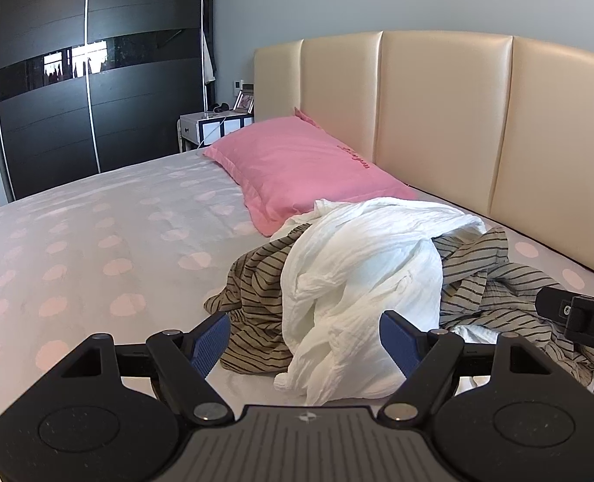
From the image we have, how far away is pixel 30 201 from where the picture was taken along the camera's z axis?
1063 millimetres

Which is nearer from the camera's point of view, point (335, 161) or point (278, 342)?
point (278, 342)

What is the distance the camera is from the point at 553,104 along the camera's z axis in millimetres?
565

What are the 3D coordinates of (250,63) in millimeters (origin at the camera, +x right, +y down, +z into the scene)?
(-301, -1128, 1826)

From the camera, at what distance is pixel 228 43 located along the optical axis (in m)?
1.995

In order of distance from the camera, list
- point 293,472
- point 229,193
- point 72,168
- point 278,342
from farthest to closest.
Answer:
point 72,168 → point 229,193 → point 278,342 → point 293,472

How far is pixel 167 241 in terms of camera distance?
74.1 cm

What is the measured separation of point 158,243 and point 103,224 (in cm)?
25.8

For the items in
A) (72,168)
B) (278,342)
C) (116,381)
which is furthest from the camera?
(72,168)

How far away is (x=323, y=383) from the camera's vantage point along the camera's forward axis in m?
0.335

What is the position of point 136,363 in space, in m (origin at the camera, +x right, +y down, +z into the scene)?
(-0.049, 0.037, 0.084)

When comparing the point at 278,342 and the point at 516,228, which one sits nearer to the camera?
the point at 278,342

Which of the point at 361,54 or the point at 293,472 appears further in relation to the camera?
the point at 361,54

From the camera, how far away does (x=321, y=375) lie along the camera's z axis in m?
0.337

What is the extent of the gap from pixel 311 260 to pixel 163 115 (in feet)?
7.583

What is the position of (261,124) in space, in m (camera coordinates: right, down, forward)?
(-0.141, -0.457, 1.215)

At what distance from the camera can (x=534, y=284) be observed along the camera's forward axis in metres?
0.365

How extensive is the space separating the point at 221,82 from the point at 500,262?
2405mm

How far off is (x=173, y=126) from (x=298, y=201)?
1.919m

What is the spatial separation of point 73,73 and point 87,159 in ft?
2.176

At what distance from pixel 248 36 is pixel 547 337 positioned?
214.1 cm

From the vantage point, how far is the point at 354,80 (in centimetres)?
110.1

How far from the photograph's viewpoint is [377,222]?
0.381 m
